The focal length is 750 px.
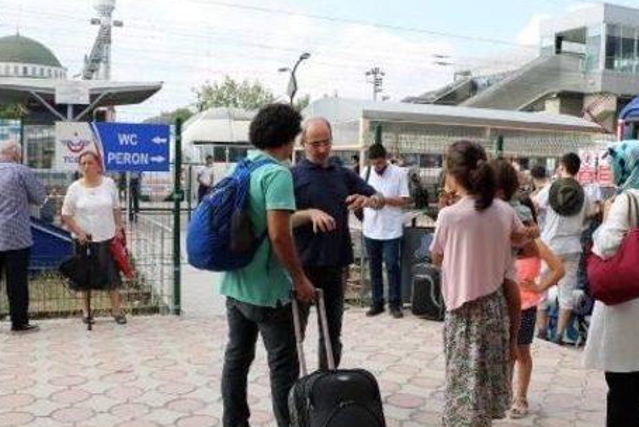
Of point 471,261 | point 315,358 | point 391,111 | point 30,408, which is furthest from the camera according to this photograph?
point 391,111

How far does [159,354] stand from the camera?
564 centimetres

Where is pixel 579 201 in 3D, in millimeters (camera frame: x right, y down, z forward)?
(2099, -98, 5971)

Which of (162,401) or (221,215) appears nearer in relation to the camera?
(221,215)

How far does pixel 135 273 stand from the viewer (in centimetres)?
798

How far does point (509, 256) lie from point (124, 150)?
4771mm

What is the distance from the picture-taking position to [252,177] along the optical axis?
11.4ft

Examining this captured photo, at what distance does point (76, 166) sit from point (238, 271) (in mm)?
4525

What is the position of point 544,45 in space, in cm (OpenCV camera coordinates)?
(1302, -972, 4330)

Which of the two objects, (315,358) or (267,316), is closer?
(267,316)

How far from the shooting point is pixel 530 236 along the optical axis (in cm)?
335

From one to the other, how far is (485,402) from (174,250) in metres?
4.47

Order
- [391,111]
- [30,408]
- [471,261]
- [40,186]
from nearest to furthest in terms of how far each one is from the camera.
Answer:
[471,261] < [30,408] < [40,186] < [391,111]

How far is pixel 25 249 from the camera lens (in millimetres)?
6256

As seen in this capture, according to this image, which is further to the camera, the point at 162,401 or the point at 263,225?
the point at 162,401

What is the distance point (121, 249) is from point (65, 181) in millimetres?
4572

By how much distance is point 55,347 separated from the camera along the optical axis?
19.0 feet

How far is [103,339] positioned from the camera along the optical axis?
6102mm

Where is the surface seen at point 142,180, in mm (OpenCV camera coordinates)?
(-3157, -584, 13604)

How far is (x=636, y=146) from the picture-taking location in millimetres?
3544

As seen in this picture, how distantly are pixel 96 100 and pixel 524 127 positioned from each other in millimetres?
13537

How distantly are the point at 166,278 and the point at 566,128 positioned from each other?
16.3 metres

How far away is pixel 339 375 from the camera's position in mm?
3107
